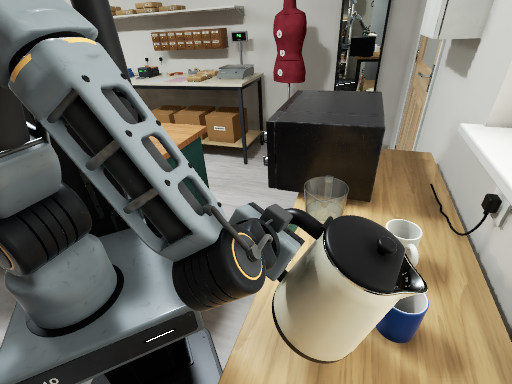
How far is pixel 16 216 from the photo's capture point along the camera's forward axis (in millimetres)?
356

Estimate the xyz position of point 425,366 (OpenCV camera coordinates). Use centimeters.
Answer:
(30.3, 31.2, 48.2)

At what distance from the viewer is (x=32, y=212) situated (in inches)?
14.55

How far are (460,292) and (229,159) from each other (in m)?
2.749

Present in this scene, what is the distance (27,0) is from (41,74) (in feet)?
0.183

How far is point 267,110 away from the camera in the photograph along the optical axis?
331.8 cm

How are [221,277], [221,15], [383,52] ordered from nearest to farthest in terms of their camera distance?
[221,277]
[383,52]
[221,15]

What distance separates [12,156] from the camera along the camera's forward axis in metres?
0.307

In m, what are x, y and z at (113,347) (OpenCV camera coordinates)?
(-0.228, 0.249, 0.432)

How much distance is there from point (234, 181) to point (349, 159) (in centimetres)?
194.6

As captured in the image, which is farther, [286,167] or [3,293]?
[3,293]

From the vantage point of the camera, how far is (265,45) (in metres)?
2.946

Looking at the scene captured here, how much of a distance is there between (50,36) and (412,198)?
1008mm

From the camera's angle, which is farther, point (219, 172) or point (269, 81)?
point (269, 81)

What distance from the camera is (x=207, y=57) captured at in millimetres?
3236

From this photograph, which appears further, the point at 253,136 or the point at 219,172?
the point at 253,136

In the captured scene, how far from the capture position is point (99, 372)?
445mm

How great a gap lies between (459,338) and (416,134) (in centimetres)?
147.1

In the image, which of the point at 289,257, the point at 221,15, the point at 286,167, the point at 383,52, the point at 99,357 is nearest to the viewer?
the point at 289,257

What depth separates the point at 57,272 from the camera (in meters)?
0.413

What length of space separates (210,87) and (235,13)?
2.977ft

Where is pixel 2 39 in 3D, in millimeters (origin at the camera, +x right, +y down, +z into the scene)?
(-169, -102, 180)

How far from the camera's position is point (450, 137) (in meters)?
1.114
